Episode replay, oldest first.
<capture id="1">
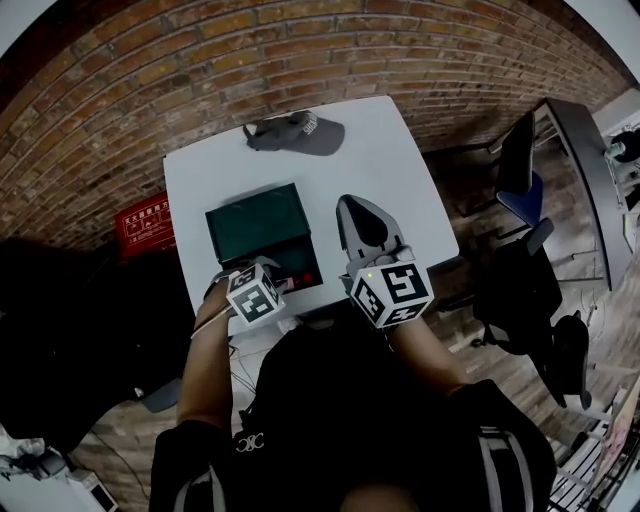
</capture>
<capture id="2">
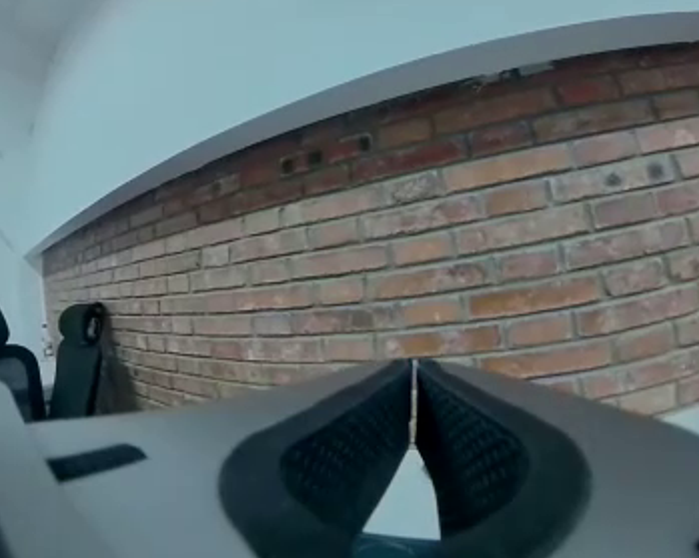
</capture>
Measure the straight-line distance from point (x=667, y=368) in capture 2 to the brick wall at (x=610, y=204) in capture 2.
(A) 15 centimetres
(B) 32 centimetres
B

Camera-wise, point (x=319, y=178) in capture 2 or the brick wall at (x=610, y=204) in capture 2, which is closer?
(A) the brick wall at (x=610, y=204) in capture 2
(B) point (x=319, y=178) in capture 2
A

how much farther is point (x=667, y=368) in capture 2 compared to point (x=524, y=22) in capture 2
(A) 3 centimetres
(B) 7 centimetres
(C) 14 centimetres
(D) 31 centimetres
B

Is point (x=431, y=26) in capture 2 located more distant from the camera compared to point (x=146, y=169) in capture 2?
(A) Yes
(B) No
B

